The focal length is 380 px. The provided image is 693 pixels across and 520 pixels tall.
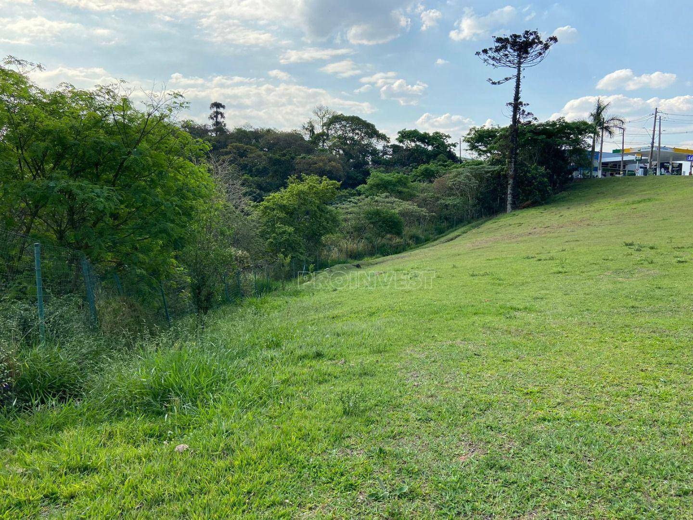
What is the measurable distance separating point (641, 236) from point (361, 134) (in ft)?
147

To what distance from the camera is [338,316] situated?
748 centimetres

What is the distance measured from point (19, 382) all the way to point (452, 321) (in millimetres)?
5525

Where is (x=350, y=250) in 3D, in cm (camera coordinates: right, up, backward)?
(26, 68, -2767)

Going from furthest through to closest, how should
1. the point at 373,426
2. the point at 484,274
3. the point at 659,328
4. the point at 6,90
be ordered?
1. the point at 484,274
2. the point at 6,90
3. the point at 659,328
4. the point at 373,426

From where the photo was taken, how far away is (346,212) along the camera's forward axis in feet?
90.2

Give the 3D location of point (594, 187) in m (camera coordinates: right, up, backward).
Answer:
(21.93, 6.41, -33.59)

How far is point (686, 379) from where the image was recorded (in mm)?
3666

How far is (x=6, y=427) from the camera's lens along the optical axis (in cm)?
305

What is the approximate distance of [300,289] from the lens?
518 inches

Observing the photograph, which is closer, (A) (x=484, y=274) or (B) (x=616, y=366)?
(B) (x=616, y=366)

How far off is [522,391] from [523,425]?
25.4 inches

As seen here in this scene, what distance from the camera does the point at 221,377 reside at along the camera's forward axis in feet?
12.9

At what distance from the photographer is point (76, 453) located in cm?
274

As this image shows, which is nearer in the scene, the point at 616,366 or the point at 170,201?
the point at 616,366

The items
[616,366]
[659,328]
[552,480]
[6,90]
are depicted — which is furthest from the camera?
[6,90]

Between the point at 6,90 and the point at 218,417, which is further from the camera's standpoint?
the point at 6,90

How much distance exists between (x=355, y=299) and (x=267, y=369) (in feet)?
16.3

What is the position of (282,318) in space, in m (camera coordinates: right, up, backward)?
(-1.29, -1.18, -7.64)

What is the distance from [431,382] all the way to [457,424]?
84 centimetres

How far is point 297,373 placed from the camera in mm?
4359

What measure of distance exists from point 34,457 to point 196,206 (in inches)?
288

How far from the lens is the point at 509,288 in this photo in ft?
28.3
